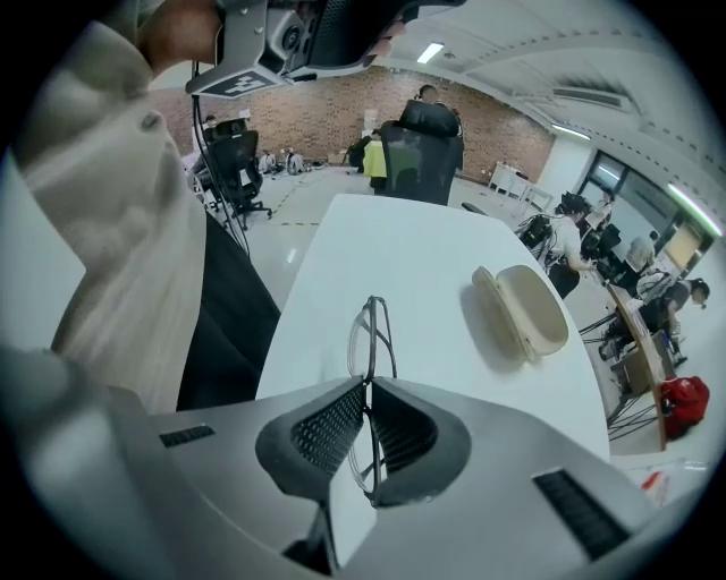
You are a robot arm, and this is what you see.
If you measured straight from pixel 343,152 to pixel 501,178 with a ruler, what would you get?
About 13.6 feet

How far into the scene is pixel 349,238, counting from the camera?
About 1.1 feet

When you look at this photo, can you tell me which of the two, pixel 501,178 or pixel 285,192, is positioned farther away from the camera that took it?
Pixel 501,178

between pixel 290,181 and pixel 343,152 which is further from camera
Pixel 343,152

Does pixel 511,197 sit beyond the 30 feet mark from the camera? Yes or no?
No

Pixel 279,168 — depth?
About 10.6 feet

